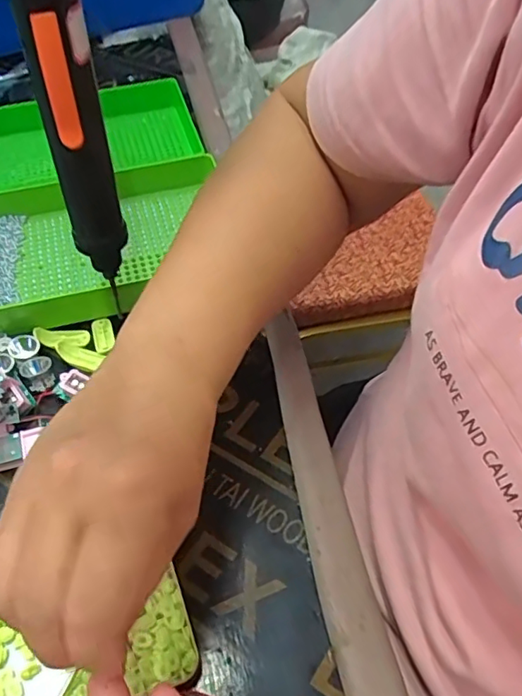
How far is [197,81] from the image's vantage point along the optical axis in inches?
26.44

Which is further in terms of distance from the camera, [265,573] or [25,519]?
[265,573]

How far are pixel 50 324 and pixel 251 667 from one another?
284 mm

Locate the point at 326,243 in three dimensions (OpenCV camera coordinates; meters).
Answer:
(0.039, -0.064, 0.366)

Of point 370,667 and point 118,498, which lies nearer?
point 118,498

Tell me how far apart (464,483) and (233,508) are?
150mm

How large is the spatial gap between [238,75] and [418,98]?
2.411 ft

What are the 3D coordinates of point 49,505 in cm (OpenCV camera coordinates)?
(-7.8, 5.8, 19.8)

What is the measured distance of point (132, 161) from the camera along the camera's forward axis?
61.2 centimetres

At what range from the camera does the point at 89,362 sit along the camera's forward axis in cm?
41.7

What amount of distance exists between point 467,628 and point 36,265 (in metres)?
0.41

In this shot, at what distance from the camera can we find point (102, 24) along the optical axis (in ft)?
2.26

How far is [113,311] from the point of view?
17.19 inches

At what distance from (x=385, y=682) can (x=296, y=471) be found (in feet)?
0.42

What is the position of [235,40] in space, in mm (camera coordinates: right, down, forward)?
(-44, -479, 929)

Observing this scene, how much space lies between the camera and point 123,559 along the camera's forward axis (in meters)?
0.19

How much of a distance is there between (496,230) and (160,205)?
351 mm

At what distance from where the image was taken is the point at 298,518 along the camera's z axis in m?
0.35

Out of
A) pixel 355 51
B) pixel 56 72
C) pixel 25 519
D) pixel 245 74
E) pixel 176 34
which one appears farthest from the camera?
pixel 245 74

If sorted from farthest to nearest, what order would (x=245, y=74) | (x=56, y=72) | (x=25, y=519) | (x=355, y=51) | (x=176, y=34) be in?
(x=245, y=74) > (x=176, y=34) > (x=355, y=51) > (x=56, y=72) > (x=25, y=519)

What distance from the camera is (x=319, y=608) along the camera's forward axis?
31.7 centimetres

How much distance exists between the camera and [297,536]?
34.3 cm

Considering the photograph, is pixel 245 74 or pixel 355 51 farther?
pixel 245 74
